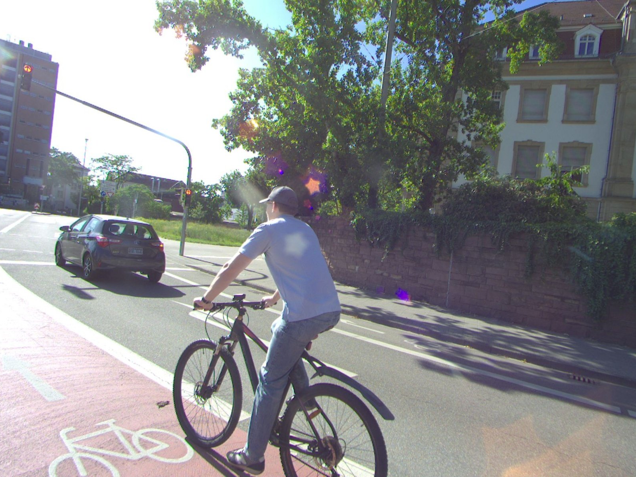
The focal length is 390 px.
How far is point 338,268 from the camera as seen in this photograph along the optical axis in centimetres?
228

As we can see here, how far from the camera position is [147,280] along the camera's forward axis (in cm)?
1076

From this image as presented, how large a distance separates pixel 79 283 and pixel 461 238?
374 inches

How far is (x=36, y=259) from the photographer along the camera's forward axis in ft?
39.2

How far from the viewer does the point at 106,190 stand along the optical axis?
51595mm

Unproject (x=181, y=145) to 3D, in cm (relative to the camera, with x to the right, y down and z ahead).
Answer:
(-641, -421, 1909)

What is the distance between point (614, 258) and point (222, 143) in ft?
40.5

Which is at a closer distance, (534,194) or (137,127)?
(534,194)

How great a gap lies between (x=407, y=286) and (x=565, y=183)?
5455mm

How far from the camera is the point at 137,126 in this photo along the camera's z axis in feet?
56.6

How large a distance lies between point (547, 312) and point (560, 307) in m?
0.32

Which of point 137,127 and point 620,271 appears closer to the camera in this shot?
point 620,271

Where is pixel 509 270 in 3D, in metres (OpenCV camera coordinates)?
(4.98, 0.78, 9.85)

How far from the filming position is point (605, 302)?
824 centimetres

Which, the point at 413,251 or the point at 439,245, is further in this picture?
the point at 413,251

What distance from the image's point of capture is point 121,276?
10698mm

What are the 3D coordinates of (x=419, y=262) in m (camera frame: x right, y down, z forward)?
(3.13, 0.70, 11.76)

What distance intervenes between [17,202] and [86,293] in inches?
3729

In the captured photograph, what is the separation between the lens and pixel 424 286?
11.6m

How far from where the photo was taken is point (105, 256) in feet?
30.0

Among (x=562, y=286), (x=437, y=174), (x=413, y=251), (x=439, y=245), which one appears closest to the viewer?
(x=562, y=286)

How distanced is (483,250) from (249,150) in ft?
37.7

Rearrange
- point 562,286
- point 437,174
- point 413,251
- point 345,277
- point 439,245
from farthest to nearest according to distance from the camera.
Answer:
point 437,174, point 413,251, point 439,245, point 562,286, point 345,277
